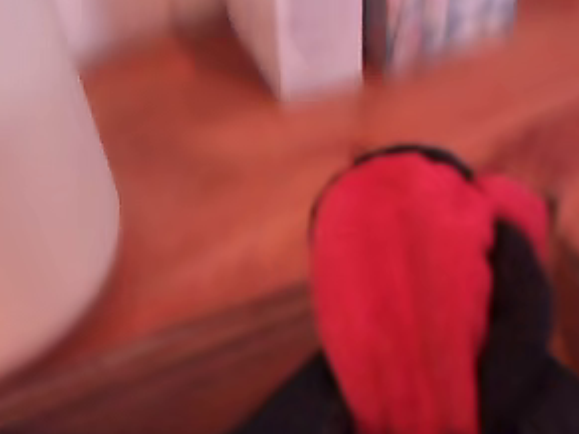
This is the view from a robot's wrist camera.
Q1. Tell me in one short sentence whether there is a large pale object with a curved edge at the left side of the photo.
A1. Yes, a large pale object with a curved edge is at the left side.

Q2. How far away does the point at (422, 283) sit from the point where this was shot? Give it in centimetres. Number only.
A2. 9.2

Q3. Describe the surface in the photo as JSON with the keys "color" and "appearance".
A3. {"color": "reddish-brown", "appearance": "wood-like"}

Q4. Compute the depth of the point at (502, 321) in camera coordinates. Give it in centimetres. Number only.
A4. 9.6

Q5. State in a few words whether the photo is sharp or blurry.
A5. Blurry

